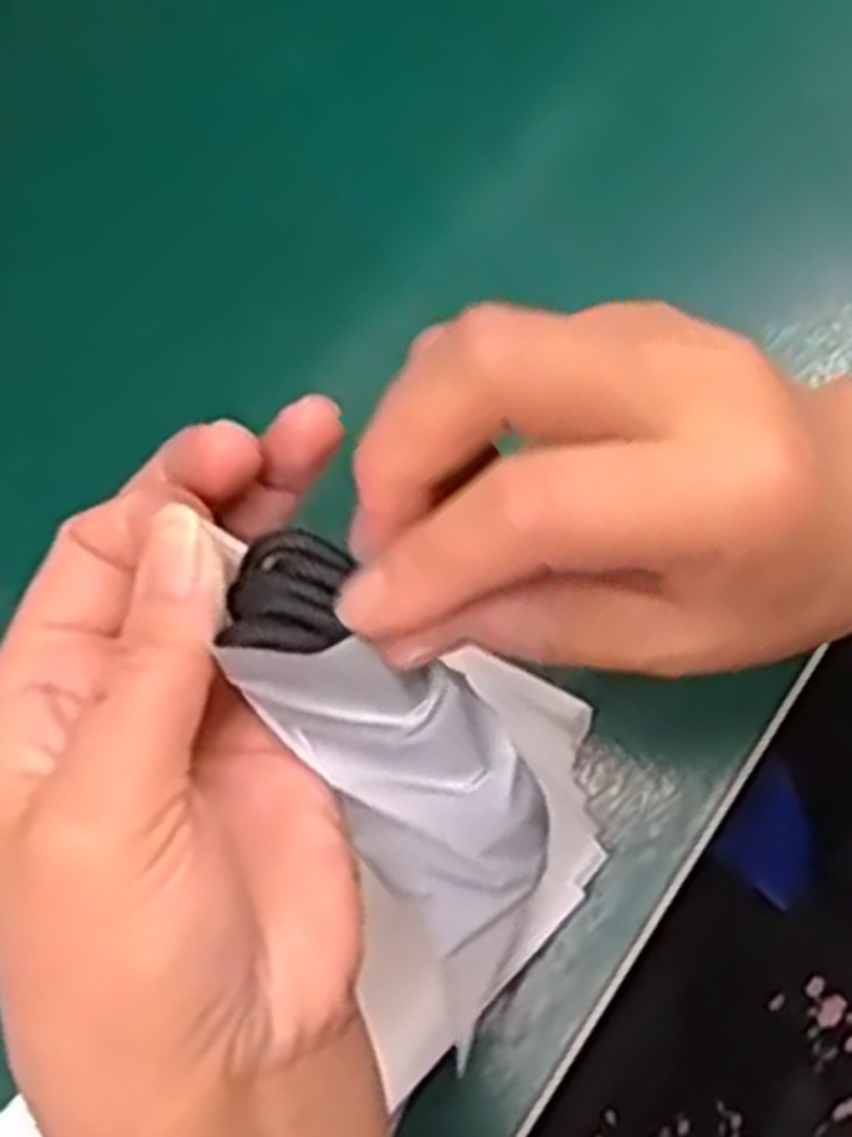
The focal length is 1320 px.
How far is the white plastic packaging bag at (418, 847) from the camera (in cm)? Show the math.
Opposite edges: (221, 635), (465, 1042)
Actual size ≈ 9.7 cm
Size in pixels = √((465 - 221)² + (1042 - 635)²) = 475 px
Depth = focal length · actual size / size in pixels = 1320 · 9.7 / 475 = 27.0 cm
